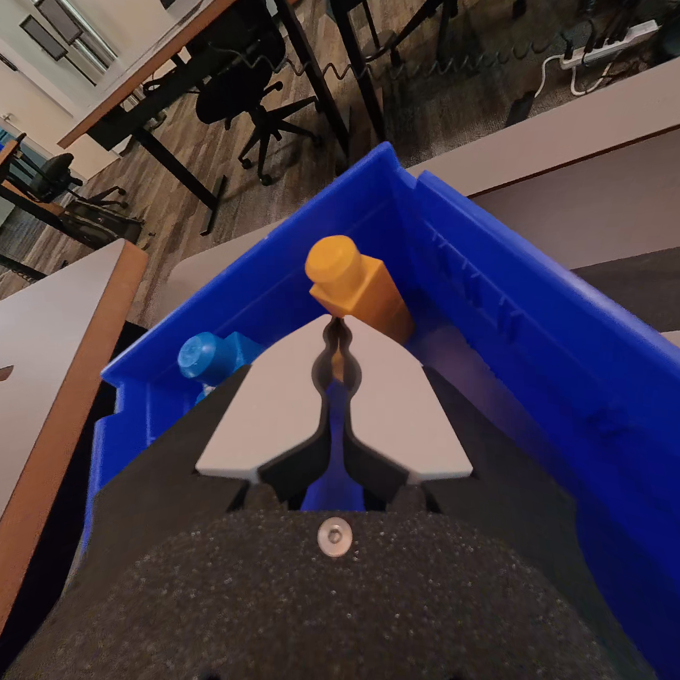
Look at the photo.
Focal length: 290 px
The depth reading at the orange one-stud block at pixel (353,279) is 138 mm.
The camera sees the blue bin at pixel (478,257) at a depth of 114 mm.
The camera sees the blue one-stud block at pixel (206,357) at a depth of 149 mm.
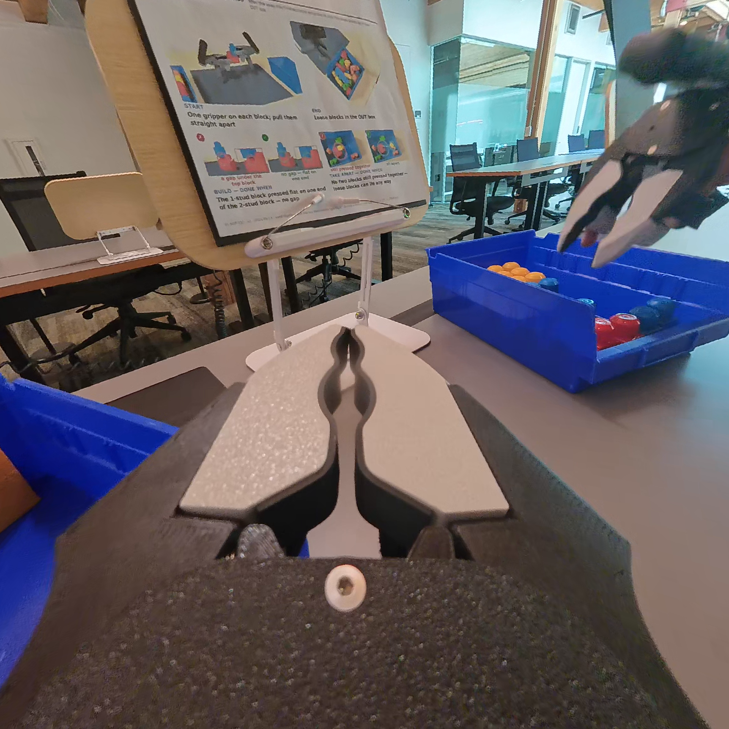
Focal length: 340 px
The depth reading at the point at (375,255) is 3806 mm.
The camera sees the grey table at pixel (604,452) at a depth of 297 mm.
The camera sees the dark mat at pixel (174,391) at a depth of 412 mm.
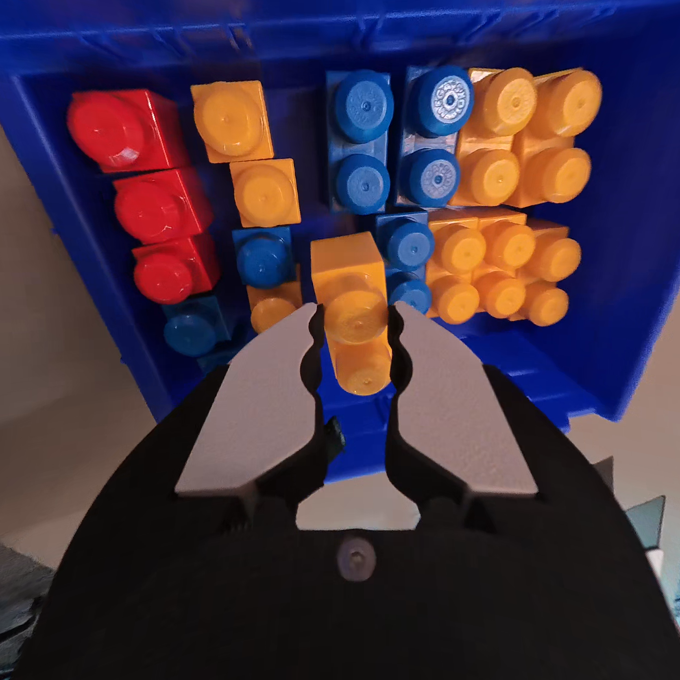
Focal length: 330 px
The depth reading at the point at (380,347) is 147 mm.
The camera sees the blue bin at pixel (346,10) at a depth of 105 mm.
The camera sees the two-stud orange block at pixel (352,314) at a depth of 128 mm.
